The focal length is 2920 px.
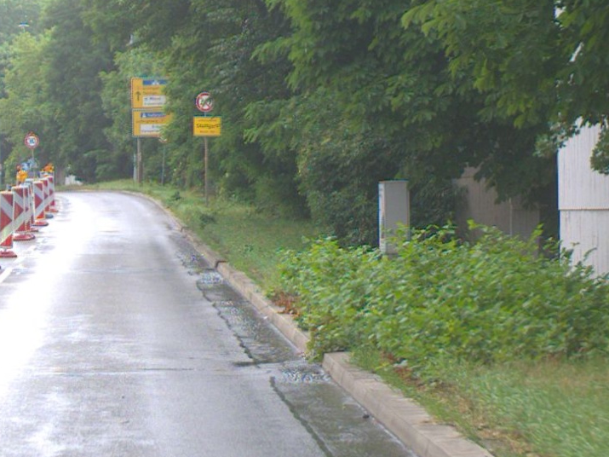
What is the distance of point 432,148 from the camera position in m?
46.2

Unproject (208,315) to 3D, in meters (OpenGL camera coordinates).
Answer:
(-1.07, -0.96, -32.50)

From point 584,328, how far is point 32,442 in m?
5.92

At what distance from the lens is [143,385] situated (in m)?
21.7

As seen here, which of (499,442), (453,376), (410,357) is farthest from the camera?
(410,357)

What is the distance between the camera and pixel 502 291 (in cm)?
2372

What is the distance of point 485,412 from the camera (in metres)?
16.7

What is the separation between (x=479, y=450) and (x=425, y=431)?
77.8 inches

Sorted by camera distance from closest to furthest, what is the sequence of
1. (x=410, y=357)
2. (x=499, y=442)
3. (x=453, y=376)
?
(x=499, y=442)
(x=453, y=376)
(x=410, y=357)

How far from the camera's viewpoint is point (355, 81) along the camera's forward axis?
136ft

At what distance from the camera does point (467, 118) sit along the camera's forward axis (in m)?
39.8

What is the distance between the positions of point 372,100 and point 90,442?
25.6m

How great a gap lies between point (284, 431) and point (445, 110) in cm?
2159

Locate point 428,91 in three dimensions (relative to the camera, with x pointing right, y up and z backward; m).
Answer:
(1.66, 1.83, -39.40)

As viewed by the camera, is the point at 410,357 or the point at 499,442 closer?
the point at 499,442

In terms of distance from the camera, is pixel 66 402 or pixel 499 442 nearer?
pixel 499 442

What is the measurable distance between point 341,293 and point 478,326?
30.3ft

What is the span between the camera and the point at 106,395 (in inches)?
818

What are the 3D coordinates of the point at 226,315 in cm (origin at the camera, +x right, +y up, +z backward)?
(-86, -96, -3255)

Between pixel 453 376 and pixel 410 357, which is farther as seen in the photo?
pixel 410 357

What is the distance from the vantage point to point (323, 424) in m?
18.6

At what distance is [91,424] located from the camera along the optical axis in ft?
60.6

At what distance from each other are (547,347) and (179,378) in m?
3.13
